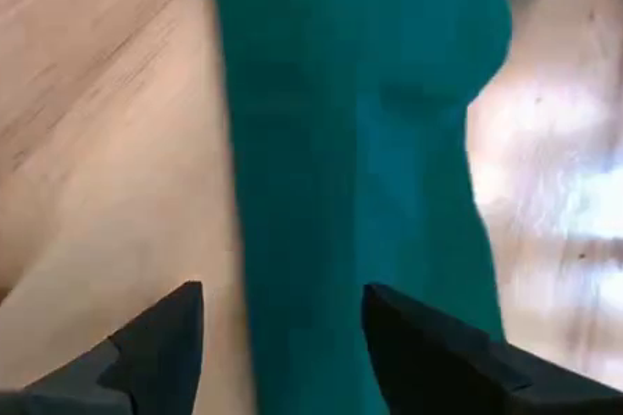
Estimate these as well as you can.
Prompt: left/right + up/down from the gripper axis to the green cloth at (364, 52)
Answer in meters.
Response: 0.030 meters right and 0.060 meters up

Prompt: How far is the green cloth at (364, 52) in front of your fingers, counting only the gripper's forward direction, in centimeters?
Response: About 7.4 centimeters

